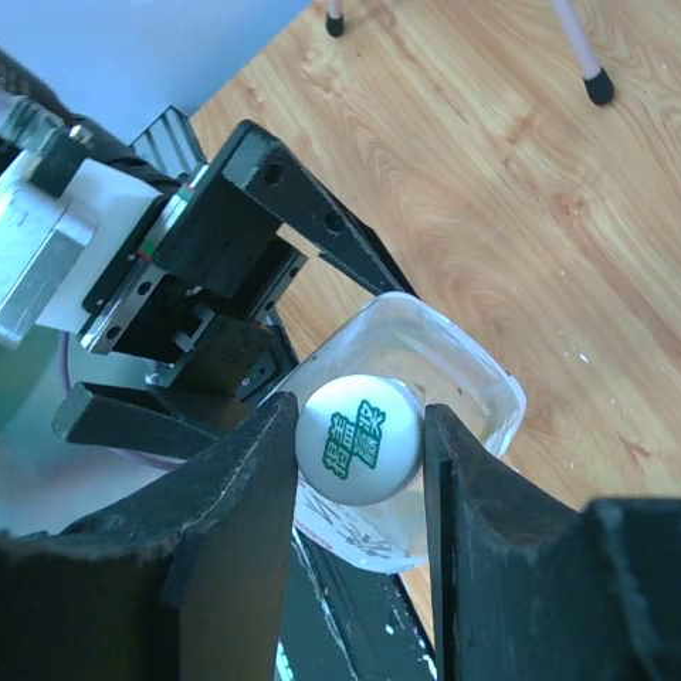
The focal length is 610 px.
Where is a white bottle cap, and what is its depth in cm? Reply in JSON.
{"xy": [359, 446], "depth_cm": 13.2}
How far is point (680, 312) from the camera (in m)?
0.429
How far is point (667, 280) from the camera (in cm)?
43.8
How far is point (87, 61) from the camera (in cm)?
66.9
